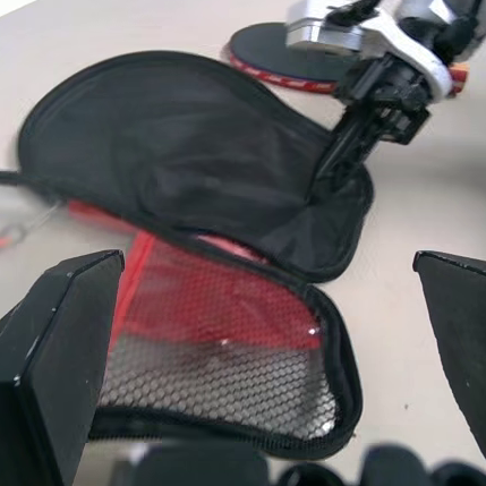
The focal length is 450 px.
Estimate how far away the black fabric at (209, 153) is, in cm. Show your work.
Actual size ≈ 28.0 cm
Edges: (43, 98), (368, 206)
Size in the image = √((368 − 43)² + (206 − 98)²) = 342 px
Distance from the camera = focal length × actual size / size in the image = 450 × 28.0 / 342 = 36.8 cm
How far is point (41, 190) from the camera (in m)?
0.31
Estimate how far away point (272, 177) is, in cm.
33.5
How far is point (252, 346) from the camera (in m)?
0.23
